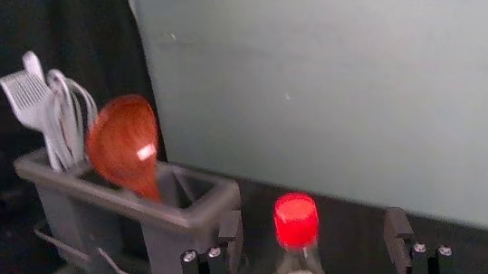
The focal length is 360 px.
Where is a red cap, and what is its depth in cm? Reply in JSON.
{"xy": [294, 210], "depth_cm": 24.9}
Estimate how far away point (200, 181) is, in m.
0.305
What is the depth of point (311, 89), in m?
0.849
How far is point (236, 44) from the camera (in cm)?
88.9
